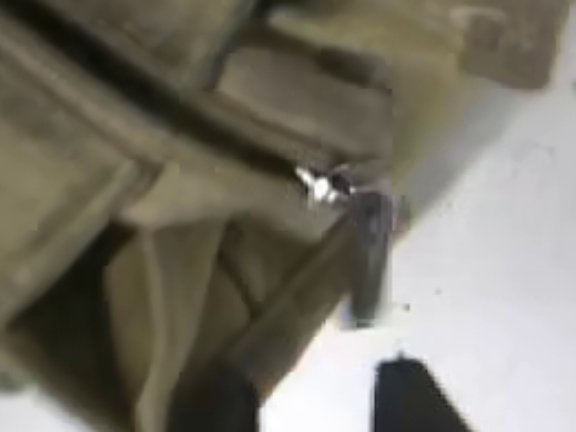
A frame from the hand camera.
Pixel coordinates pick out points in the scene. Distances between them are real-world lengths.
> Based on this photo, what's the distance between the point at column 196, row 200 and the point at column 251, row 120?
13 millimetres
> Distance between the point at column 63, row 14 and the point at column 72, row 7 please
2 millimetres
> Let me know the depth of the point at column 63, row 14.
138 millimetres
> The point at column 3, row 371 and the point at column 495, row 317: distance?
209 millimetres
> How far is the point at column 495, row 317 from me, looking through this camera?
325 millimetres
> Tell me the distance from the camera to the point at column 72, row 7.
137 millimetres
